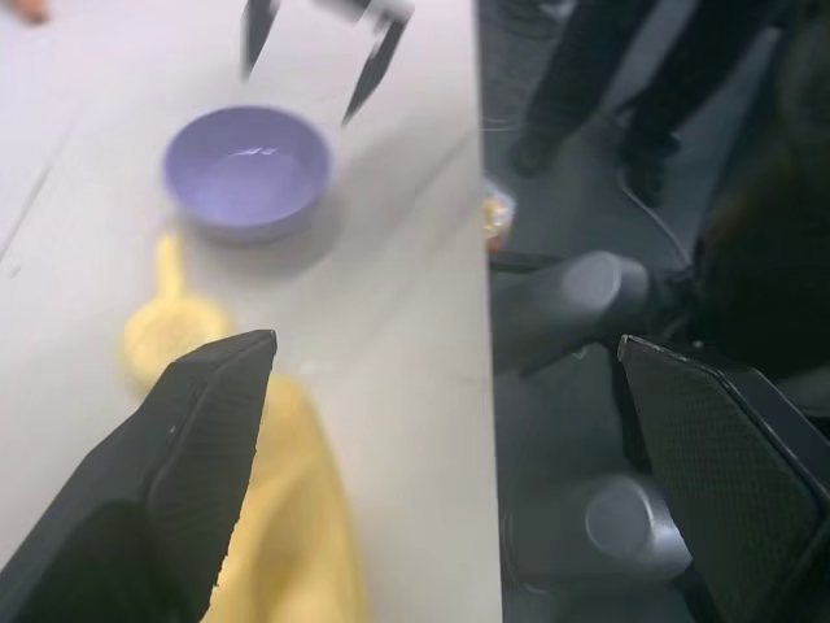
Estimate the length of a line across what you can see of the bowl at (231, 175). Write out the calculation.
True size ≈ 12.6 cm
Edge pixels: (165, 175), (330, 175)
Size in the image = 330 - 165 = 165 px
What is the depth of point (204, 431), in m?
0.07
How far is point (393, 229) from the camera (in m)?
0.44
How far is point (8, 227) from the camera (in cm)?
40.0
